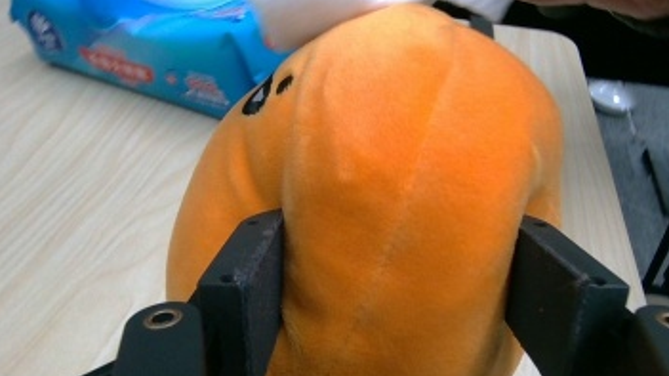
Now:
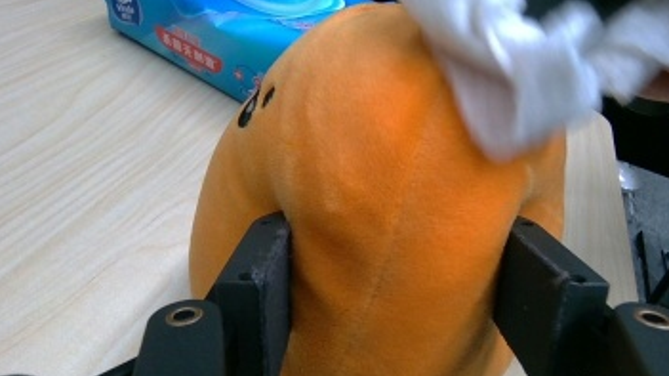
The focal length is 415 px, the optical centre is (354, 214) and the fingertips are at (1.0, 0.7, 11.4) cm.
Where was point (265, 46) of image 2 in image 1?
[191, 44]
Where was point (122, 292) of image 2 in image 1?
[84, 325]
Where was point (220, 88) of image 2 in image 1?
[160, 97]
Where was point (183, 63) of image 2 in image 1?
[117, 80]
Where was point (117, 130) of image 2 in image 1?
[61, 163]
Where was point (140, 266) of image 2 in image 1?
[100, 294]
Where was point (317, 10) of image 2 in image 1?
out of view
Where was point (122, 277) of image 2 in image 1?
[83, 309]
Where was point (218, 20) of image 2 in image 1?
[134, 27]
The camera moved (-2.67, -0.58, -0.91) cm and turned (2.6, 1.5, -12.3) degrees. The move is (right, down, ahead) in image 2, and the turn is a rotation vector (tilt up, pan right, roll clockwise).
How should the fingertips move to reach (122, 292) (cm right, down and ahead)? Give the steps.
Match in image 1: (84, 325)
Lens distortion: small
Corrected for the turn = (84, 325) rotated by (-2.6, -1.5, 12.3) degrees = (45, 284)
Disparity in x = 45 - 122 = -77 px
Pixels from centre = 45 - 354 = -309 px
Depth = (focal length * move right - pixels from centre * move ahead) / disparity = (415 * (-2.67) - (-309) * (-0.91)) / (-77) = (-1108.05 - 281.19) / (-77) = -1389.24 / (-77) = 18.0 cm
Right of the camera = (x - centre x) * depth / focal length = (122 - 354) * 18.0 / 415 = -10.1 cm
Down from the camera = (y - centre y) * depth / focal length = (292 - 214) * 18.0 / 415 = 3.4 cm
Offset = (right, down, depth) - fingertips = (-10.1, 3.4, 18.0) - (1.0, 0.7, 11.4) = (-11.1, 2.7, 6.6) cm
Would the fingertips close on that exact spot? no
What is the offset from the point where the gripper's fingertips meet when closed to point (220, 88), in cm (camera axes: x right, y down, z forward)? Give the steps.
Match in image 1: (160, 97)
Lens distortion: small
Corrected for the turn = (160, 97) rotated by (-2.6, -1.5, 12.3) degrees = (177, 76)
Disparity in x = 177 - 220 = -43 px
Pixels from centre = 177 - 354 = -177 px
Depth = (focal length * move right - pixels from centre * move ahead) / disparity = (415 * (-2.67) - (-177) * (-0.91)) / (-43) = (-1108.05 - 161.07) / (-43) = -1269.12 / (-43) = 29.5 cm
Right of the camera = (x - centre x) * depth / focal length = (220 - 354) * 29.5 / 415 = -9.5 cm
Down from the camera = (y - centre y) * depth / focal length = (88 - 214) * 29.5 / 415 = -9.0 cm
Offset = (right, down, depth) - fingertips = (-9.5, -9.0, 29.5) - (1.0, 0.7, 11.4) = (-10.5, -9.7, 18.1) cm
Would the fingertips close on that exact spot? no
